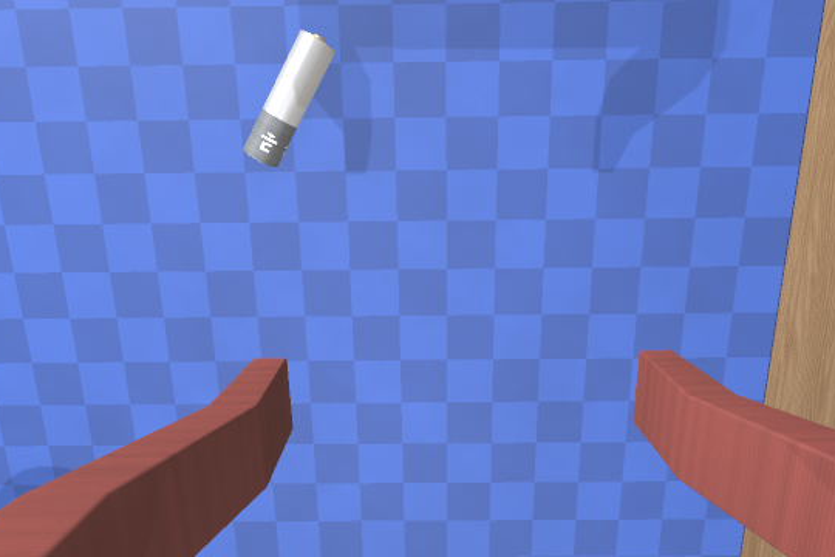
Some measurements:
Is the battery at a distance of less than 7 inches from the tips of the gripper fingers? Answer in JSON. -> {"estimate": true}
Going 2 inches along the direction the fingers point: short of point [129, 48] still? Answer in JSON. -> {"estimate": true}
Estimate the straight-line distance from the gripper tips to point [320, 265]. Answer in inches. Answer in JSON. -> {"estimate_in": 4}
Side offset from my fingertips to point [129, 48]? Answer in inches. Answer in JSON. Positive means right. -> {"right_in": -5}
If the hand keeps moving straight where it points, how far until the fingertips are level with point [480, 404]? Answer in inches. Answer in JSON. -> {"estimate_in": 4}
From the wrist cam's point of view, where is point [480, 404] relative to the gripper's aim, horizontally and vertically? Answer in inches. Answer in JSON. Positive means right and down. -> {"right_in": 1, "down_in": 2}
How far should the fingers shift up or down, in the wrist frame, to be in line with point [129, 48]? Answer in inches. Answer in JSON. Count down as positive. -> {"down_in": -4}
